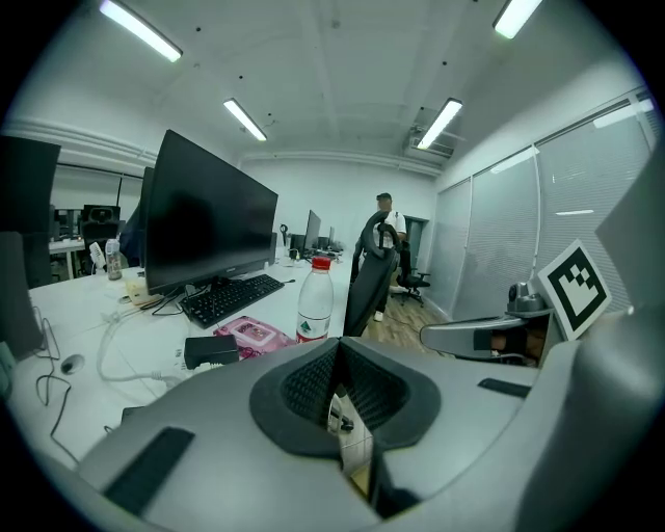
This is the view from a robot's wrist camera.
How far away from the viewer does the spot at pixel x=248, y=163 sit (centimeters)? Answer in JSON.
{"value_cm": 311.2}
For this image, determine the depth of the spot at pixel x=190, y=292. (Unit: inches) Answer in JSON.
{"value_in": 17.5}
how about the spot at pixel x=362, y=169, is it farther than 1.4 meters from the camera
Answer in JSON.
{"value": true}
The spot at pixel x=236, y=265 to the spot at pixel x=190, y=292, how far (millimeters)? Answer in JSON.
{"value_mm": 199}
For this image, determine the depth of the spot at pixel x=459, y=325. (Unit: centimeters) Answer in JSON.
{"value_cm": 11.2}
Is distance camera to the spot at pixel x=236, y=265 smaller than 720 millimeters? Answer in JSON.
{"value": true}
